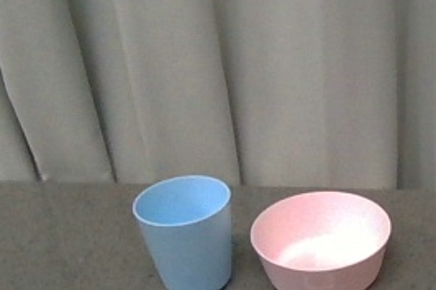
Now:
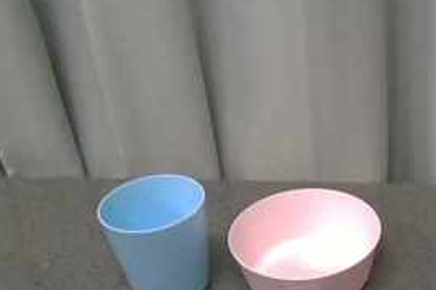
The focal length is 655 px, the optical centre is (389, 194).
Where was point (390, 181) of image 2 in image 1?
[399, 187]
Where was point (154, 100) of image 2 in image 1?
[181, 110]
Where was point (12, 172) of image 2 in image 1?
[47, 177]
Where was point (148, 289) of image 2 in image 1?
[176, 280]
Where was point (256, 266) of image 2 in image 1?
[276, 259]
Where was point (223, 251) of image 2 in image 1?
[244, 248]
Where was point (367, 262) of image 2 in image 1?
[379, 257]
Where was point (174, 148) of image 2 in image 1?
[198, 154]
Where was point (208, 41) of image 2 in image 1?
[232, 55]
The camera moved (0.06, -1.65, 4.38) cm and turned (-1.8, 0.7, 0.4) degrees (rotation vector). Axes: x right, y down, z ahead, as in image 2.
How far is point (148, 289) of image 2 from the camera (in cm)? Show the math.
In image 1: (176, 280)
Lens distortion: small
Corrected for the turn = (176, 280) rotated by (1.8, -0.7, -0.4) degrees = (168, 261)
Parallax in y = 261 − 289 = -28 px
Pixels from centre = 261 − 194 = 67 px
Depth = (focal length × move down − pixels from centre × move ahead) / parallax = (655 × (-1.65) − 67 × 4.38) / (-28) = (-1080.75 − 293.46) / (-28) = -1374.21 / (-28) = 49.1 cm
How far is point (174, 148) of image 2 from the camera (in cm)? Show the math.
In image 1: (198, 154)
Lens distortion: small
Corrected for the turn = (198, 154) rotated by (1.8, -0.7, -0.4) degrees = (188, 134)
Parallax in x = 188 − 174 = 14 px
Pixels from centre = 188 − 389 = -201 px
Depth = (focal length × move right − pixels from centre × move ahead) / parallax = (655 × 0.06 − (-201) × 4.38) / 14 = (39.3 − (-880.38)) / 14 = 919.68 / 14 = 65.7 cm
